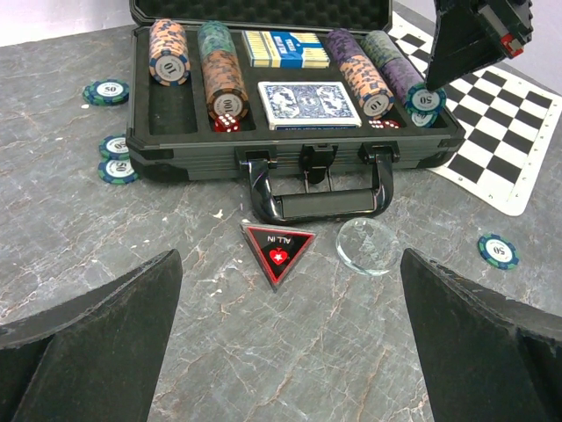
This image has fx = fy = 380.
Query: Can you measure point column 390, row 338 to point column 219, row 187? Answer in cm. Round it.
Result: Around 20cm, point to point.
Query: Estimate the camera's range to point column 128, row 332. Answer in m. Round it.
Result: I'd say 0.10m.
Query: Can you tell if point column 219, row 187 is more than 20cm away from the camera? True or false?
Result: true
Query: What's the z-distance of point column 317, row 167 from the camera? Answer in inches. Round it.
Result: 14in.
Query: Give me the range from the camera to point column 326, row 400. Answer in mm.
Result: Looks like 255mm.
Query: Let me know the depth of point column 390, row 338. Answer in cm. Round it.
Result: I'd say 29cm.
